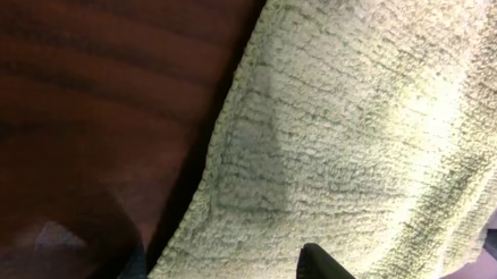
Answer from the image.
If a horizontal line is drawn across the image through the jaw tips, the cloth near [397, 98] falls above it.
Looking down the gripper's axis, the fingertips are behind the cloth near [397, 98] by 5.5 centimeters.
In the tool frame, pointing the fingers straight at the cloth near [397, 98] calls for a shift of 6.7 centimeters to the right and 2.4 centimeters up.
